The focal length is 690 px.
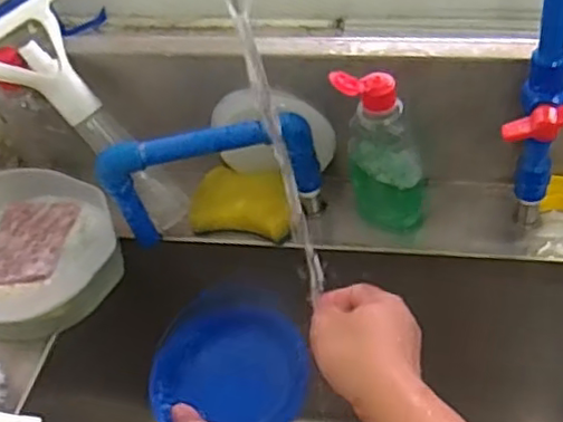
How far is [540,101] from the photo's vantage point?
1.644 feet

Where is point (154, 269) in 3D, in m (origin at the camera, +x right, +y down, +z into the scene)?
(-0.129, 0.064, 0.755)

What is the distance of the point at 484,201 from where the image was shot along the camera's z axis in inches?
25.14

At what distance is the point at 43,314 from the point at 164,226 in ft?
0.444

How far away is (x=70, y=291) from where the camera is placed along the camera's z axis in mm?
603

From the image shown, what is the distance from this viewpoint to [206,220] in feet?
2.168

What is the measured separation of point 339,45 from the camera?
0.590 m

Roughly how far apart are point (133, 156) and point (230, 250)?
221mm

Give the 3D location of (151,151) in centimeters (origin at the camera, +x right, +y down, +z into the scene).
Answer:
(-10.3, -4.8, 59.3)

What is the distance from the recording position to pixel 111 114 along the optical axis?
67.3 cm

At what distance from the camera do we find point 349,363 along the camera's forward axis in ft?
1.471

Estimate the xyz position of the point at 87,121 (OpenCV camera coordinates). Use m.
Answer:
(-0.164, -0.077, 0.640)

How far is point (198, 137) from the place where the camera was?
59.0 centimetres

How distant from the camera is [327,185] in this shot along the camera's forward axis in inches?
28.28
